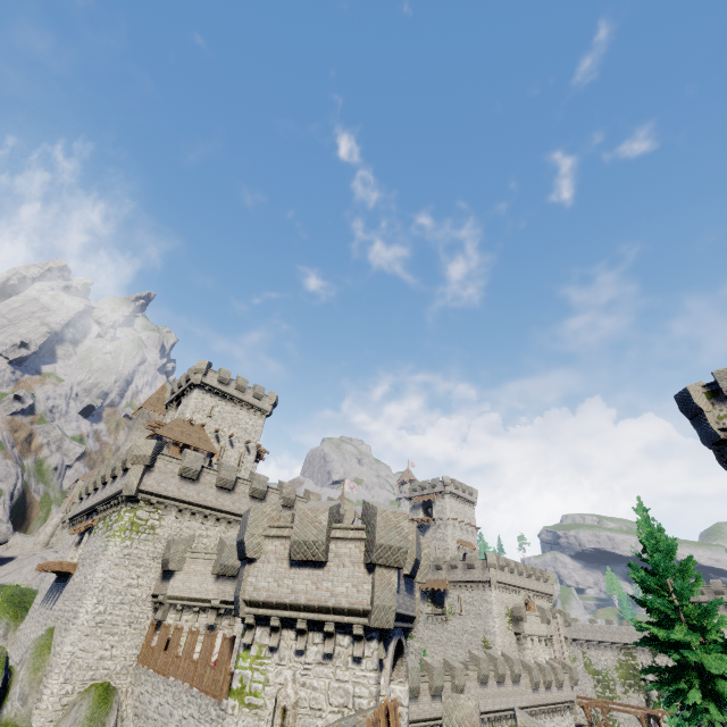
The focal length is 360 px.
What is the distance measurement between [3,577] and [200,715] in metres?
57.0

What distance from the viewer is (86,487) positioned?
114 feet

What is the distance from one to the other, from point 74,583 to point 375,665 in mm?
25478

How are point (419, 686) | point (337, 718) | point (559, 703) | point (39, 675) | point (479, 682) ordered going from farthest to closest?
point (559, 703) > point (479, 682) > point (419, 686) > point (39, 675) > point (337, 718)

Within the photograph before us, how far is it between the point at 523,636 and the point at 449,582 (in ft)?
38.1

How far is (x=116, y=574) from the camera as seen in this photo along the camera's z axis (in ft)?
75.8

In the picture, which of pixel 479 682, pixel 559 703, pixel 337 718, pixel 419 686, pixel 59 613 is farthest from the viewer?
pixel 559 703

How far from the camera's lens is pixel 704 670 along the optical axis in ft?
59.3

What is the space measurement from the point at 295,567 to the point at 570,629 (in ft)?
281

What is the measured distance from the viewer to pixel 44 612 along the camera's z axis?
27859mm

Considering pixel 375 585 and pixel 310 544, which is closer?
pixel 375 585

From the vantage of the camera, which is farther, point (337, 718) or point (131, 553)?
point (131, 553)

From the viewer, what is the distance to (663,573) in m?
19.8

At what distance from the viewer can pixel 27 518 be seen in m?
72.2

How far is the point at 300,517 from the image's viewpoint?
541 inches

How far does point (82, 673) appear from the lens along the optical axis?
20484 millimetres

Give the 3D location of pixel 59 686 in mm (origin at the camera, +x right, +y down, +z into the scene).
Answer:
(-16484, 17531, 19719)

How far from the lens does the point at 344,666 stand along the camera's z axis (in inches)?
456

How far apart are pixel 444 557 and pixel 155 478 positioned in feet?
166

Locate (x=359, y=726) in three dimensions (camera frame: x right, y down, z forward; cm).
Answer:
(-10, 954, 955)

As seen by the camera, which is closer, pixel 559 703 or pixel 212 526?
pixel 212 526

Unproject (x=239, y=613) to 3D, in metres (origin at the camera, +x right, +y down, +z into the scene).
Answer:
(-4.40, 8.86, 12.86)

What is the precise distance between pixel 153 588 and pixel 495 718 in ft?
106
